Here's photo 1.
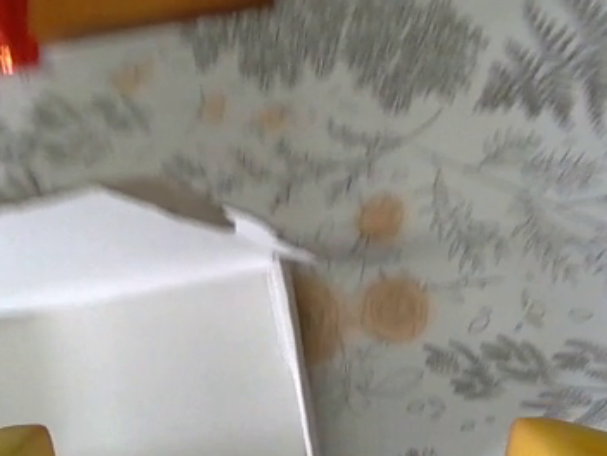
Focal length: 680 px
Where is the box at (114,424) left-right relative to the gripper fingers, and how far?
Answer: left by 0.070 meters
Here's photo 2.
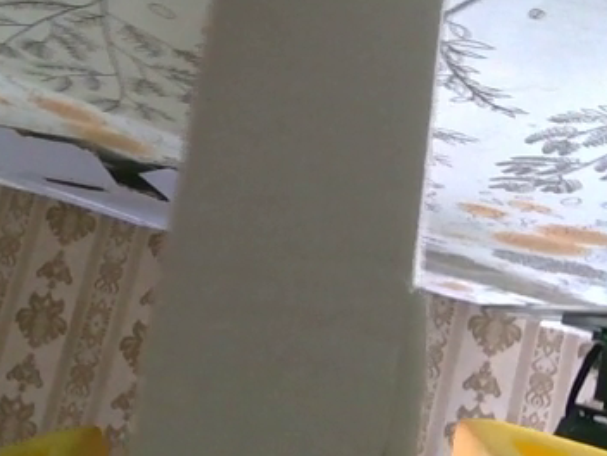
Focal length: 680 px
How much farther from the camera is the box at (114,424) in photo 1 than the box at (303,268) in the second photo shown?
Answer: 0.221 meters
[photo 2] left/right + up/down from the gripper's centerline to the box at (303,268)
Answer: right by 0.002 meters, up by 0.032 meters
